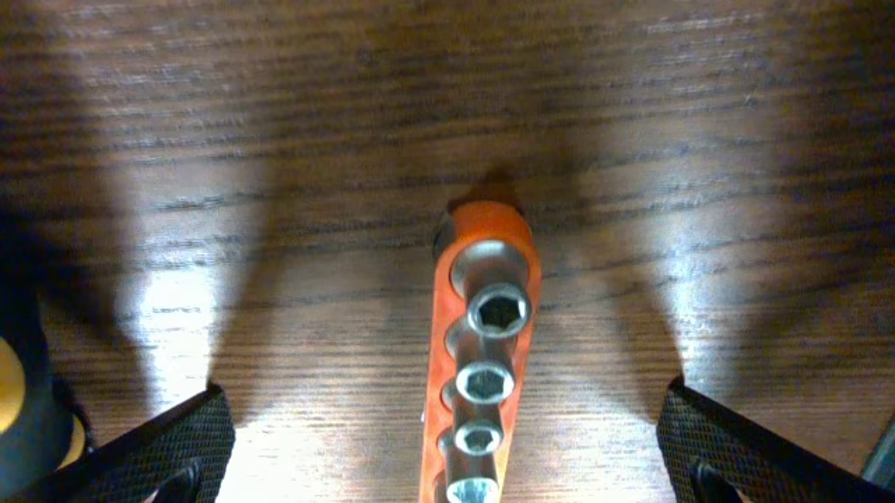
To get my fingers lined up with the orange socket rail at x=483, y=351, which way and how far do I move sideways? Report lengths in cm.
Right: 0.6 centimetres
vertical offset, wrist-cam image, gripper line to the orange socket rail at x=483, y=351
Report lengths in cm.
Up: 3.1 centimetres
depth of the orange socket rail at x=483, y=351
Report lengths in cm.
6.5 centimetres
